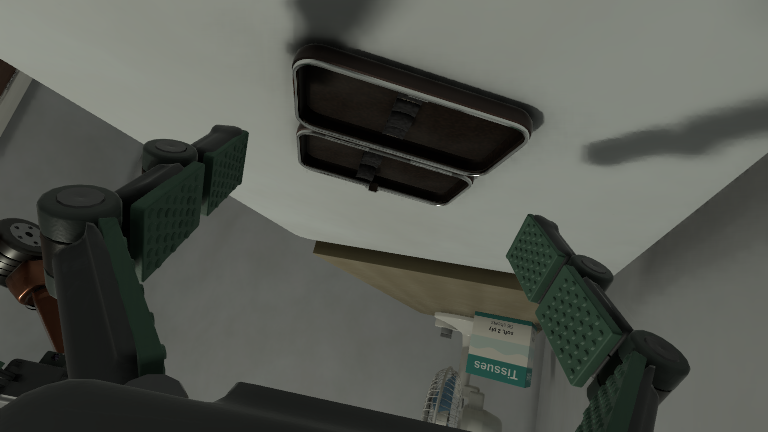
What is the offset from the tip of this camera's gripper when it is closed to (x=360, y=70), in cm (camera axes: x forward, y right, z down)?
(-1.5, -1.0, -5.2)

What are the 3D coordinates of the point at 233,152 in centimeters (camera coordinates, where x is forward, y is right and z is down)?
(15.2, -5.8, -2.4)

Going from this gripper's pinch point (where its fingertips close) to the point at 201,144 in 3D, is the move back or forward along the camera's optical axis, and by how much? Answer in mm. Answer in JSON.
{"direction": "back", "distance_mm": 32}

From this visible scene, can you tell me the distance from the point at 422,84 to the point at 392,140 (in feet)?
0.191

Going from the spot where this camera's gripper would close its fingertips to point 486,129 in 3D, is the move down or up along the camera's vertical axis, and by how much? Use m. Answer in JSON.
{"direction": "up", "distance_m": 0.035}

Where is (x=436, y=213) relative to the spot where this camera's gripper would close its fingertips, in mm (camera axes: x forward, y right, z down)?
(161, 43, 3)

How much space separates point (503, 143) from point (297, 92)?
10.1cm

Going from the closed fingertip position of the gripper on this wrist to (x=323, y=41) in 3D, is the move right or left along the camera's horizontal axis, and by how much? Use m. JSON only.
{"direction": "left", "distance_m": 0.025}

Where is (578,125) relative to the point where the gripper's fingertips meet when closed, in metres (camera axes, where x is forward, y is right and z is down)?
(0.001, 0.083, -0.034)

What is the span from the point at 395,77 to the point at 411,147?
0.203 ft

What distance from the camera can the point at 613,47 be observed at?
5.01 inches

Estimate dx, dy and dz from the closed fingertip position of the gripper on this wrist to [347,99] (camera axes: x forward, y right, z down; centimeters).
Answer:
(1.9, -1.8, -5.0)

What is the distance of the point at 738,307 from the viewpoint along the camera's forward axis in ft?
0.766

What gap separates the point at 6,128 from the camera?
71.04 inches

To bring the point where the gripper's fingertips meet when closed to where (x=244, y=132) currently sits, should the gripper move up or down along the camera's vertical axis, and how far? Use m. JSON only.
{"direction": "up", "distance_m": 0.029}

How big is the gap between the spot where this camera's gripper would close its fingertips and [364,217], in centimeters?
22.6

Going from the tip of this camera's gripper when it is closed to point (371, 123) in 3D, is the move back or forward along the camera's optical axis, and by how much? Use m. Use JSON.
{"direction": "forward", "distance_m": 0.035}

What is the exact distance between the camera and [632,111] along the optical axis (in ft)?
0.507

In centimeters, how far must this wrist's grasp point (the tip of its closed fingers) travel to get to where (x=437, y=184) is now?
10.1

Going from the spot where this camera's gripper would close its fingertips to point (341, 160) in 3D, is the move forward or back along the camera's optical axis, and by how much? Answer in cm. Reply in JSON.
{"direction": "forward", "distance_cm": 9.2}
